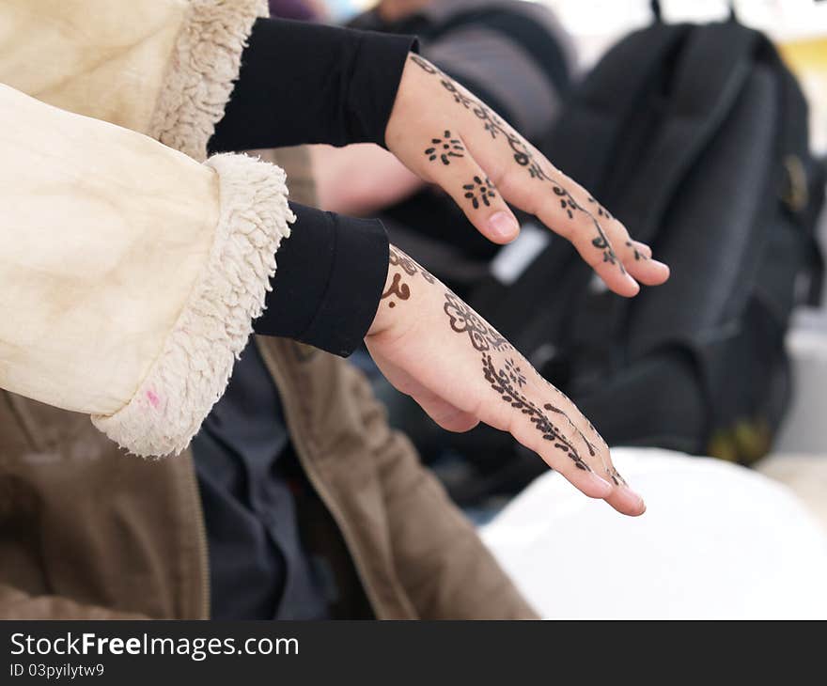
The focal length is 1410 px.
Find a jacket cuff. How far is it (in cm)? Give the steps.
Pixel: (210, 313)
Opposite edges: (148, 454), (275, 166)
Size in the image = √((275 − 148)² + (454 − 166)²) = 315 px
True size ≈ 16.2 cm
Depth = focal length × true size ÷ size in the image = 1410 × 16.2 ÷ 315 = 72.5 cm
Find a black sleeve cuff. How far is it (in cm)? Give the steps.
Pixel: (311, 86)
Opposite edges: (217, 124), (416, 49)
Size in the image = √((416 − 217)² + (124 − 49)²) = 213 px
True size ≈ 12.7 cm
Depth = focal length × true size ÷ size in the image = 1410 × 12.7 ÷ 213 = 84.1 cm
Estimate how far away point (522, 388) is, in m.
0.767
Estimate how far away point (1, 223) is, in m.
0.683
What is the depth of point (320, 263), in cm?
73.5
